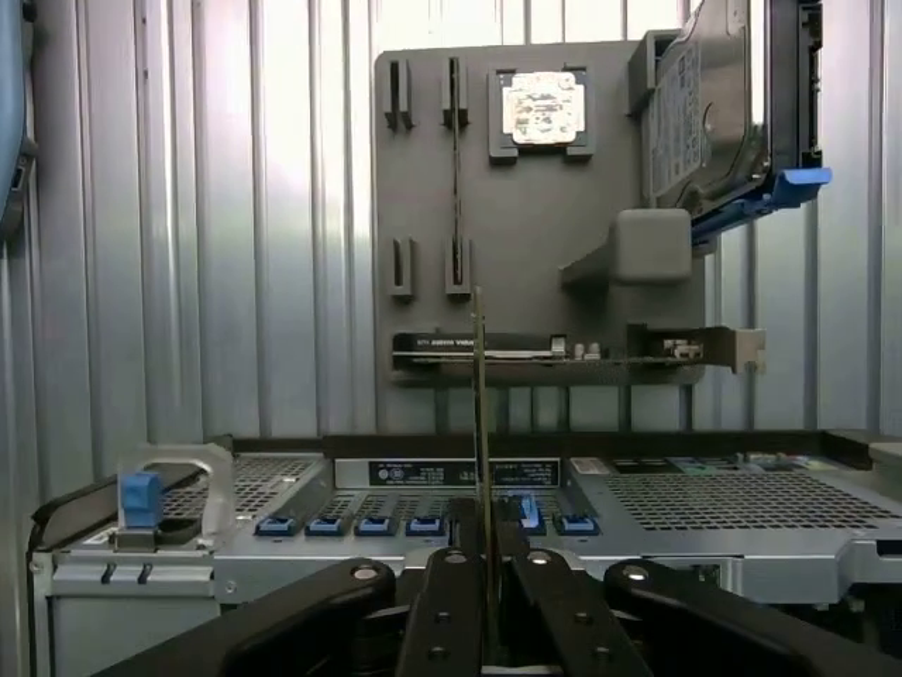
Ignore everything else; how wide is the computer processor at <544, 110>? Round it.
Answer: about 6 cm
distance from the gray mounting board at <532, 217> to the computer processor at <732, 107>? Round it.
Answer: about 14 cm
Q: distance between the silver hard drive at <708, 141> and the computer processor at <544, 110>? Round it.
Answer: about 12 cm
